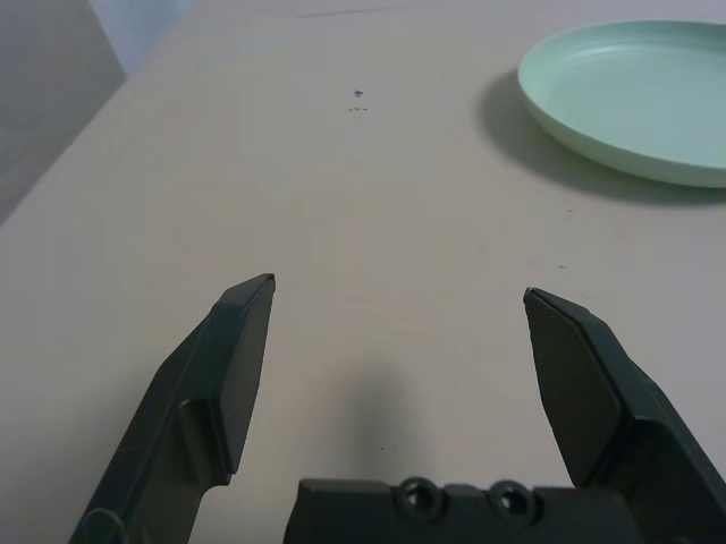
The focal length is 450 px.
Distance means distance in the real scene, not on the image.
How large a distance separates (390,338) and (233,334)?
0.122 meters

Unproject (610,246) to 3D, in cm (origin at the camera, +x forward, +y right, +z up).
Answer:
(22.3, 12.5, 1.4)

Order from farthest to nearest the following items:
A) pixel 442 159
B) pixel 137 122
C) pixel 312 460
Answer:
pixel 137 122
pixel 442 159
pixel 312 460

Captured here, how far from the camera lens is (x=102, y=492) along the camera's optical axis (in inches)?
2.47

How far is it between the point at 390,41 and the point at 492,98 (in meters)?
0.137

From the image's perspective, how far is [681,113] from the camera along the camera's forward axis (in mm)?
278

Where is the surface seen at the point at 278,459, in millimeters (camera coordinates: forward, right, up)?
(176, -33, -73)

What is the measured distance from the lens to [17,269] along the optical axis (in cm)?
27.3

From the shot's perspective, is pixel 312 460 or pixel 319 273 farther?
pixel 319 273

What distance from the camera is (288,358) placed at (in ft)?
0.679

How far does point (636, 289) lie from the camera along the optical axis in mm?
203

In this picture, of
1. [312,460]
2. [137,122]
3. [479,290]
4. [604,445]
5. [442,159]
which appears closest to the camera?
[604,445]

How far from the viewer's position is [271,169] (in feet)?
1.030

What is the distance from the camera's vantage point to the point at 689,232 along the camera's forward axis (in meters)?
0.220

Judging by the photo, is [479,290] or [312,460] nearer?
[312,460]

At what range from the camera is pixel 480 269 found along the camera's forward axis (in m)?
0.226

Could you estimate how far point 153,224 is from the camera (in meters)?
0.282

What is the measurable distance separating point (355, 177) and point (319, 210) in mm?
37

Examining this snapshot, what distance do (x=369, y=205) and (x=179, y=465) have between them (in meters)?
0.213

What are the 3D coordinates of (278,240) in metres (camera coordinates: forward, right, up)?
(0.262, -0.049, 0.020)

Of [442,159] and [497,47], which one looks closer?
[442,159]

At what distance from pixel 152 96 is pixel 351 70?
0.182m

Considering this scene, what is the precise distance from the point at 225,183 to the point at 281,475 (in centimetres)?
20.8
